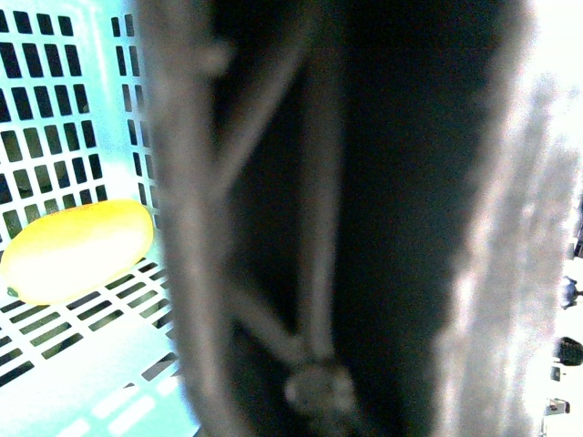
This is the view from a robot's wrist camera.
Would you say the point at (500, 172) or the point at (73, 305) is farther from the camera?
point at (73, 305)
Please report the distance between the lens and the point at (97, 331). Use cm. Just the number.
25.0
Judge whether the point at (531, 158) lies more than 3 cm away from the camera.
yes
What's the camera's distance to the point at (129, 292)? Use cm. Just the number.
28.4
Would you say the point at (78, 150) or the point at (511, 145) is farther from the camera?
point at (78, 150)
